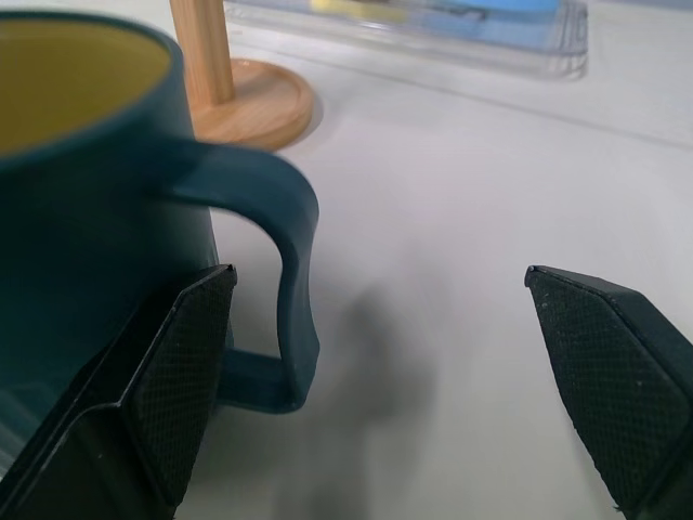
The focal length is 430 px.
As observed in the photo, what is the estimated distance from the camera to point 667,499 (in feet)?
0.20

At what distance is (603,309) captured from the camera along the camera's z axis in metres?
0.07

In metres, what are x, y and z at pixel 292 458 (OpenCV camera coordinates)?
(-0.012, 0.052, 0.111)

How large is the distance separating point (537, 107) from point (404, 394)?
236mm

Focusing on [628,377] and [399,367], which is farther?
[399,367]

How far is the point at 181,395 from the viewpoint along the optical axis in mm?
69

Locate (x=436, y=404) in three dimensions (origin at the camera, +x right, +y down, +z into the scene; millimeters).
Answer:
(28, 43, 125)

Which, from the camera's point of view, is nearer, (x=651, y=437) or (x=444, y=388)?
(x=651, y=437)

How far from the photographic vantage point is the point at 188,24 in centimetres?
21.6

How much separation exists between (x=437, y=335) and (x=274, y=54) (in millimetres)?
282

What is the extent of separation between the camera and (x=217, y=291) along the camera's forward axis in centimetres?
8.6

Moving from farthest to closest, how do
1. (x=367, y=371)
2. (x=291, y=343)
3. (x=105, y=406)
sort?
(x=367, y=371)
(x=291, y=343)
(x=105, y=406)

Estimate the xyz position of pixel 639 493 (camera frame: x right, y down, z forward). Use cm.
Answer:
(4.5, 3.5, 6.4)

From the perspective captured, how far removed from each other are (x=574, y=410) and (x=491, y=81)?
0.925 feet

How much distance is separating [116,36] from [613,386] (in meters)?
0.12

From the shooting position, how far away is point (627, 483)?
0.07m

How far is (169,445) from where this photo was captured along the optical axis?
65 millimetres

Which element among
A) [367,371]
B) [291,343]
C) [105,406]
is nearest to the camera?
[105,406]

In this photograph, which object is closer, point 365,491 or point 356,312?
point 365,491

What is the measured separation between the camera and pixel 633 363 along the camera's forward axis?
6.5 centimetres

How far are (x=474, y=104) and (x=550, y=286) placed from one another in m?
0.22

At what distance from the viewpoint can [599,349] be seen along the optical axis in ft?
0.24
